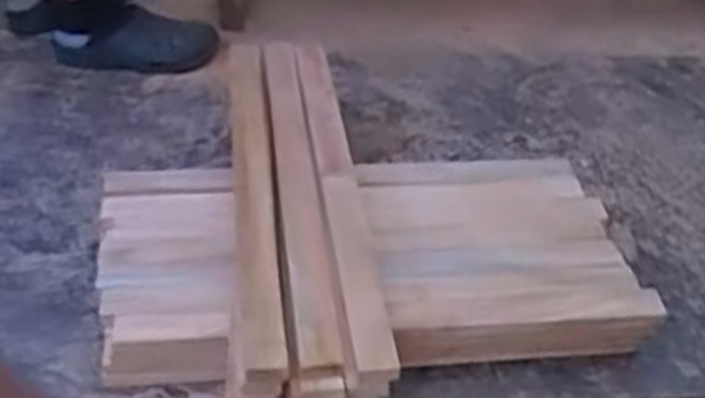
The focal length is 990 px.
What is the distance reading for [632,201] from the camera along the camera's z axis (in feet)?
4.67

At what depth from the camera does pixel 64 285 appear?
1258mm

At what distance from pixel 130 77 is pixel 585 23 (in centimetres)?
82.2

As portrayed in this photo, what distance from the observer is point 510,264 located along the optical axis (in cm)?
117.5

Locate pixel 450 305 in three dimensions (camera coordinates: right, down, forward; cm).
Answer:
(11.2, 12.2, 112.1)

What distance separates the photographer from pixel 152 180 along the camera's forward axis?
1.28 meters

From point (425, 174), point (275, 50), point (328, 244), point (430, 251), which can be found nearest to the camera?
point (328, 244)

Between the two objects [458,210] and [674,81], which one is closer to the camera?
[458,210]

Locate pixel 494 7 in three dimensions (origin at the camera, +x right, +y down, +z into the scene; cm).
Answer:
(26.4, -35.6, 184.3)

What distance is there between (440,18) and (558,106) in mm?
315

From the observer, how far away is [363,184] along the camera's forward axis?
1.25 metres

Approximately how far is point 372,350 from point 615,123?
0.82m

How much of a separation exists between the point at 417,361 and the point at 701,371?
0.33 meters

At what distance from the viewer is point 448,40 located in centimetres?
181.8

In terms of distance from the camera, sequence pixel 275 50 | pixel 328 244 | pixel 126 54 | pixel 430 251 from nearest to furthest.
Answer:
pixel 328 244
pixel 430 251
pixel 275 50
pixel 126 54

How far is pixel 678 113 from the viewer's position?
1.62 metres

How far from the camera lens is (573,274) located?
1.16m

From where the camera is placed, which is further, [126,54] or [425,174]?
[126,54]

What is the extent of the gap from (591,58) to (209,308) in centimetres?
93.1

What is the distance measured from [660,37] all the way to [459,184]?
0.72m

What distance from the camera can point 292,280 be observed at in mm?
1014

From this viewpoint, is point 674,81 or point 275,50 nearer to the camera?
point 275,50

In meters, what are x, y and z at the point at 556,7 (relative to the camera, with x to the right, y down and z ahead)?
(0.380, -0.357, 1.849)
